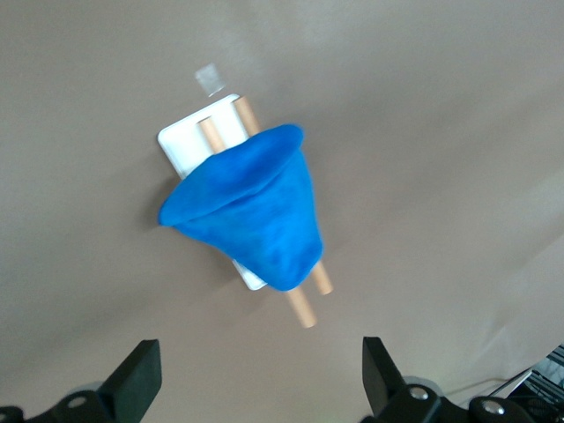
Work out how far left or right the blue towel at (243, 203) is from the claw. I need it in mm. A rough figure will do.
Left by 25 millimetres
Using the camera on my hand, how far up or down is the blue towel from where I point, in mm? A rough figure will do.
Up by 61 millimetres
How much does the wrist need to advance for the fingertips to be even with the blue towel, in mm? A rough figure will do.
132 millimetres
